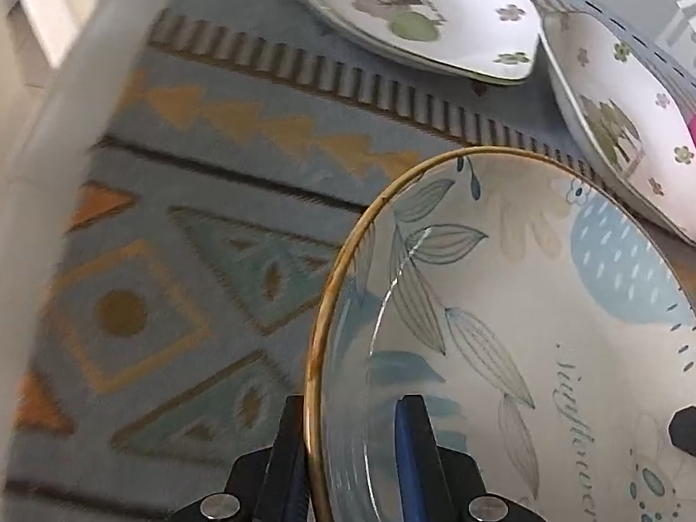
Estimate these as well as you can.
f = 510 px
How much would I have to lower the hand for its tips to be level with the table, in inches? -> The tips are 1.8 in up.
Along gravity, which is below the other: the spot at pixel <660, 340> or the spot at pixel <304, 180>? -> It's the spot at pixel <304, 180>.
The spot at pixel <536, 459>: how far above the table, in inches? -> Its height is 1.3 in.
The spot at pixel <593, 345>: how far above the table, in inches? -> Its height is 1.4 in.
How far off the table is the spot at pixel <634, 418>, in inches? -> Its height is 1.4 in.
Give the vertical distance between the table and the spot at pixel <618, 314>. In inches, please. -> It's 1.6 in up.
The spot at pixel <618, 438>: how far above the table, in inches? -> Its height is 1.4 in.
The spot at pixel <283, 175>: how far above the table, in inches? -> Its height is 0.0 in.
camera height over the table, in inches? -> It's 6.6 in up.
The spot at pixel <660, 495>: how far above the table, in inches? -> Its height is 1.6 in.
